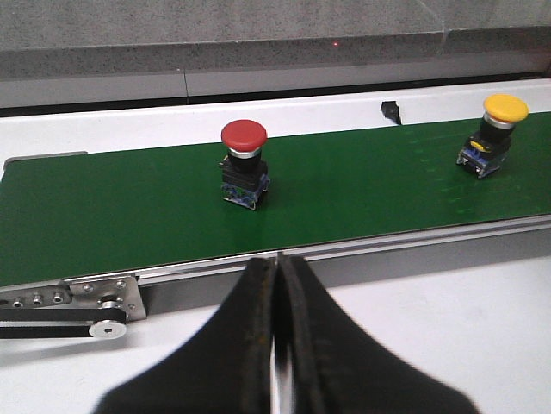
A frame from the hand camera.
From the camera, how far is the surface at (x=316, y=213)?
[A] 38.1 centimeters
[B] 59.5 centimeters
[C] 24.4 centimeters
A
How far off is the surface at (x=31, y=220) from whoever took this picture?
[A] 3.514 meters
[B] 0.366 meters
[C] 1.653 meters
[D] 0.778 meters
B
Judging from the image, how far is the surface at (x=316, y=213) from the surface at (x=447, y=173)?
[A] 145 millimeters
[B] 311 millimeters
A
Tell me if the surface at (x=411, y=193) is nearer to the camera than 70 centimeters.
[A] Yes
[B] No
A
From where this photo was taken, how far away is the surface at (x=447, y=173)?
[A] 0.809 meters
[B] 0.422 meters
B
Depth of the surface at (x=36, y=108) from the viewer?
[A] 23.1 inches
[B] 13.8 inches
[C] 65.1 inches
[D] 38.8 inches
A
